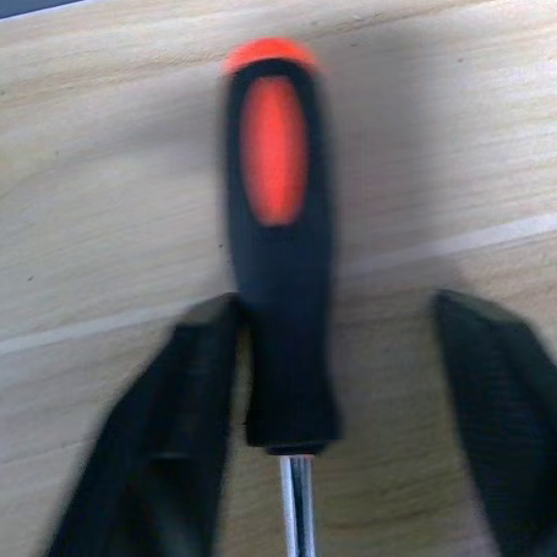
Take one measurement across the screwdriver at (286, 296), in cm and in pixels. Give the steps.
Actual span ≈ 1.8 cm
Edge pixels: (240, 299), (330, 295)
Span in the image = √((330 - 240)² + (299 - 295)²) = 90 px
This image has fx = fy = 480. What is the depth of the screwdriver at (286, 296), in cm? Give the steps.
Distance = focal length · actual span / span in the image = 480 · 1.8 / 90 = 9.6 cm
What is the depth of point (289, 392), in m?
0.091
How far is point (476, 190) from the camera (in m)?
0.109
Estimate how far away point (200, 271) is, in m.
0.110
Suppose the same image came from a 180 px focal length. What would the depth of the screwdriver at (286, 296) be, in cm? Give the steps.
Distance = focal length · actual span / span in the image = 180 · 1.8 / 90 = 3.6 cm
